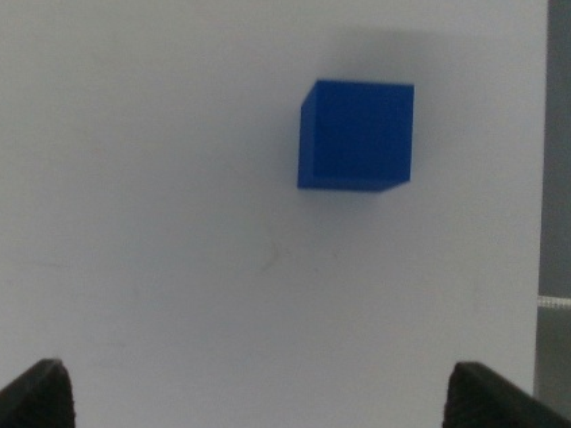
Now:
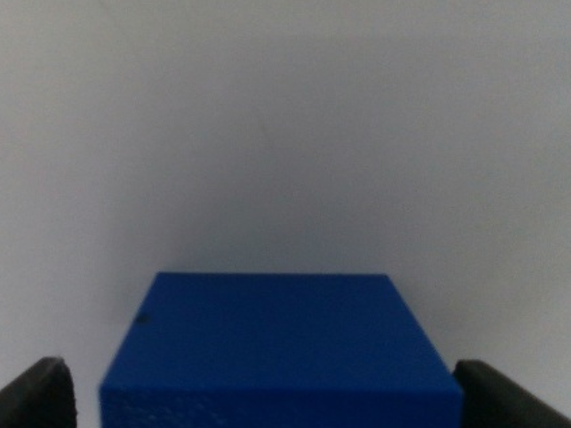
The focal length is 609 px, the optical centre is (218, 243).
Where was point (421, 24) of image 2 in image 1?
[398, 34]
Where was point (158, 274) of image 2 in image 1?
[303, 113]
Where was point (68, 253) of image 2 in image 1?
[269, 104]
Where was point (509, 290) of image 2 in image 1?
[432, 129]
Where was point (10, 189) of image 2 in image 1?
[250, 79]
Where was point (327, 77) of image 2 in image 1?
[367, 48]
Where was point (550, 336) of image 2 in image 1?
[448, 148]
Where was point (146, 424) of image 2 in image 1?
[330, 101]
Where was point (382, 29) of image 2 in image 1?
[385, 34]
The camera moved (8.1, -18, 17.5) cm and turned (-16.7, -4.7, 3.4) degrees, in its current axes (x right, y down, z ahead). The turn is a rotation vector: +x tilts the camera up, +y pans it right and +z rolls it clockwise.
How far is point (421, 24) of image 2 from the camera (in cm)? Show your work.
In image 1: (398, 34)
Lens distortion: small
Corrected for the turn = (398, 34) rotated by (16.7, 4.7, -3.4) degrees = (469, -220)
Shift in y = -220 − 24 = -244 px
Pixels from centre = -220 − 243 = -463 px
Depth = (focal length × move down − pixels from centre × move ahead) ÷ shift = (609 × (-18) − (-463) × 17.5) ÷ (-244) = (-10962 − (-8102.5)) ÷ (-244) = -2859.5 ÷ (-244) = 11.7 cm
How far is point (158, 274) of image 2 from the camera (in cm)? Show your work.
In image 1: (303, 113)
Lens distortion: small
Corrected for the turn = (303, 113) rotated by (16.7, 4.7, -3.4) degrees = (353, -102)
Shift in y = -102 − 274 = -376 px
Pixels from centre = -102 − 243 = -345 px
Depth = (focal length × move down − pixels from centre × move ahead) ÷ shift = (609 × (-18) − (-345) × 17.5) ÷ (-376) = (-10962 − (-6037.5)) ÷ (-376) = -4924.5 ÷ (-376) = 13.1 cm
